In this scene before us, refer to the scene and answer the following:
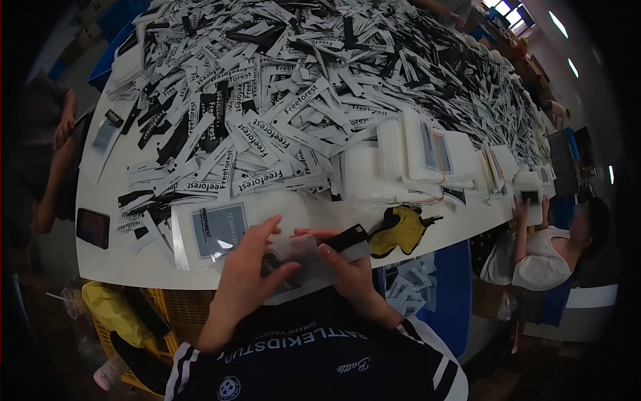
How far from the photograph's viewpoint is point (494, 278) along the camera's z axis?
1.943ft

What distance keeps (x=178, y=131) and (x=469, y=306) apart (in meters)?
1.048

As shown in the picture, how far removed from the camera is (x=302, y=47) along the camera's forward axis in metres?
0.359

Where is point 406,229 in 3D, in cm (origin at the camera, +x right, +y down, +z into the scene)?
(18.6, 6.2, 39.5)

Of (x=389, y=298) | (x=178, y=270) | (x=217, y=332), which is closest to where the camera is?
(x=217, y=332)

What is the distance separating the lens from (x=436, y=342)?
0.233 metres

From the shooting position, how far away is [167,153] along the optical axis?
12.48 inches

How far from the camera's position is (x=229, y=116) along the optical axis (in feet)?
1.125

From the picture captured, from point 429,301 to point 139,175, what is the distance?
3.810ft

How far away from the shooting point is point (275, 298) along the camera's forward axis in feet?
0.988

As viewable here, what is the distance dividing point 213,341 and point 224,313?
0.078 meters

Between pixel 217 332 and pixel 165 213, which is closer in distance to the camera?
pixel 217 332

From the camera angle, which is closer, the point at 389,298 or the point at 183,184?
the point at 183,184

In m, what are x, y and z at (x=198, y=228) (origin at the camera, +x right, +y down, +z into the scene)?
(-0.213, 0.053, 0.323)

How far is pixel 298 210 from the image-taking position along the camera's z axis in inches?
13.53

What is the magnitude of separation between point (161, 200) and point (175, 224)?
59 millimetres

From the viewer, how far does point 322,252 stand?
23.4 centimetres

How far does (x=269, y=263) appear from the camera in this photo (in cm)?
27.5

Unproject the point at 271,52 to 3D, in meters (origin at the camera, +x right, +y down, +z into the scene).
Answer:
(-0.100, -0.321, 0.355)

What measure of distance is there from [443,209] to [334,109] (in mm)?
368

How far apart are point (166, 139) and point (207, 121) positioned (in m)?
0.106

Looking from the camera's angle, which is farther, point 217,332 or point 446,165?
point 446,165

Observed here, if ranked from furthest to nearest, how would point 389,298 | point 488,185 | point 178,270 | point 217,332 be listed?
point 389,298 > point 488,185 > point 178,270 > point 217,332
